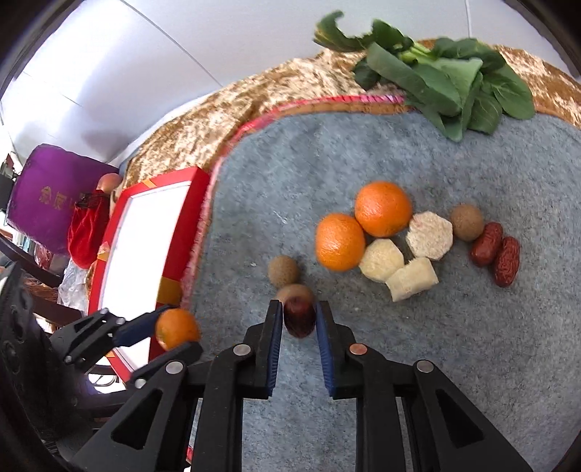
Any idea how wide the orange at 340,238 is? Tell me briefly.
30 mm wide.
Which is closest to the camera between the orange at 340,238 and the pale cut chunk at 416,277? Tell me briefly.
It's the pale cut chunk.
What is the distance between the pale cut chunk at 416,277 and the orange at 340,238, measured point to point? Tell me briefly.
Around 49 mm, point to point.
